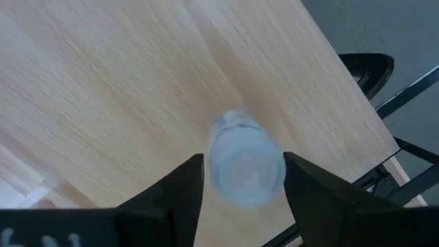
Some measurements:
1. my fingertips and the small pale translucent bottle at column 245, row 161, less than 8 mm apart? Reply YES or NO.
NO.
